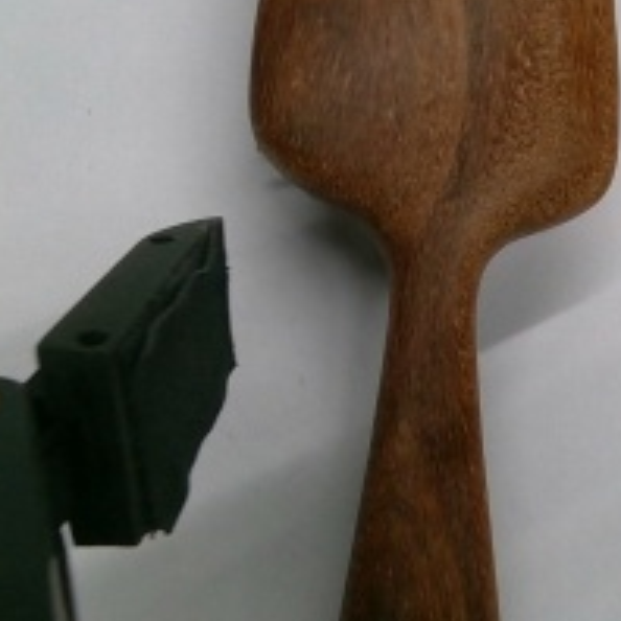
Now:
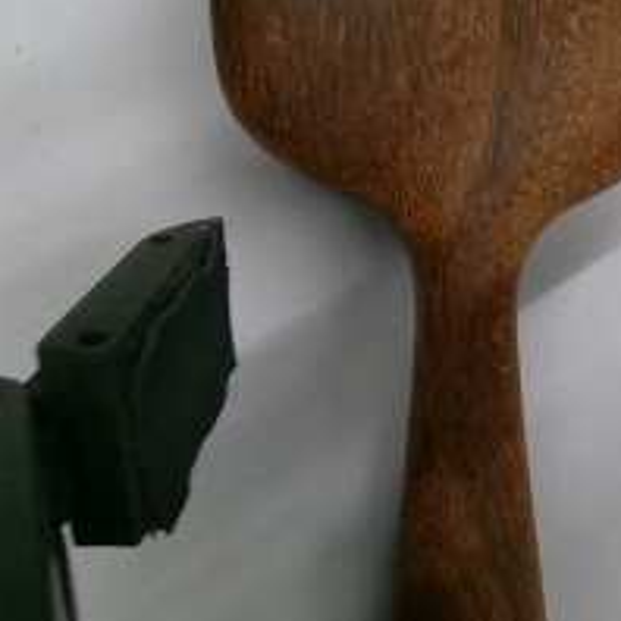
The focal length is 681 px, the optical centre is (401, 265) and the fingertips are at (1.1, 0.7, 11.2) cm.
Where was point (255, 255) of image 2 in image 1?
[258, 285]
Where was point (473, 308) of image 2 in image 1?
[437, 295]
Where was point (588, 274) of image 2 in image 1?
[542, 328]
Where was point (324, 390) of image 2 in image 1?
[306, 403]
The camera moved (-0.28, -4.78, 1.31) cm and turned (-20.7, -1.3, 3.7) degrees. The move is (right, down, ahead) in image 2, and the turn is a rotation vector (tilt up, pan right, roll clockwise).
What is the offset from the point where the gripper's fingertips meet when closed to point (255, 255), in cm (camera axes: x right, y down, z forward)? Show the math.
Match in image 1: (258, 285)
Lens distortion: small
With the camera's turn undone = (258, 285) rotated by (20.7, 1.3, -3.7) degrees = (260, 40)
Shift in y = 40 - 255 = -215 px
Pixels from centre = 40 - 265 = -225 px
Depth = (focal length * move down - pixels from centre * move ahead) / shift = (681 * (-4.78) - (-225) * 1.31) / (-215) = (-3255.18 - (-294.75)) / (-215) = -2960.43 / (-215) = 13.8 cm
Right of the camera = (x - centre x) * depth / focal length = (255 - 401) * 13.8 / 681 = -3.0 cm
Down from the camera = (y - centre y) * depth / focal length = (255 - 265) * 13.8 / 681 = -0.2 cm
From the fingertips = (right, down, depth) - fingertips = (-3.0, -0.2, 13.8) - (1.1, 0.7, 11.2) = (-4.1, -0.9, 2.6) cm
If I closed now, would that point be between the fingertips? no
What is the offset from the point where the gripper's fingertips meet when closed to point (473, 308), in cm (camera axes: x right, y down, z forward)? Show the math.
Match in image 1: (437, 295)
Lens distortion: small
With the camera's turn undone = (437, 295) rotated by (20.7, 1.3, -3.7) degrees = (449, 38)
Shift in y = 38 - 308 = -270 px
Pixels from centre = 38 - 265 = -227 px
Depth = (focal length * move down - pixels from centre * move ahead) / shift = (681 * (-4.78) - (-227) * 1.31) / (-270) = (-3255.18 - (-297.37)) / (-270) = -2957.81 / (-270) = 11.0 cm
Right of the camera = (x - centre x) * depth / focal length = (473 - 401) * 11.0 / 681 = 1.2 cm
Down from the camera = (y - centre y) * depth / focal length = (308 - 265) * 11.0 / 681 = 0.7 cm
From the fingertips = (right, down, depth) - fingertips = (1.2, 0.7, 11.0) - (1.1, 0.7, 11.2) = (0.1, 0.0, -0.2) cm
If I closed now, would that point be between the fingertips? yes
